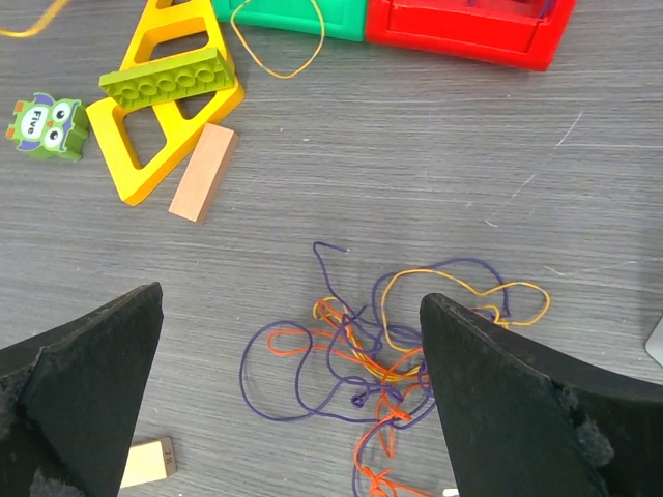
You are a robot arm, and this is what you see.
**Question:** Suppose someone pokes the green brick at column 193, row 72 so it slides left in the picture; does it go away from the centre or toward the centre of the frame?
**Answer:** away from the centre

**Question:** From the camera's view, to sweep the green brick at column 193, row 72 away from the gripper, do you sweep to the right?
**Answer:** no

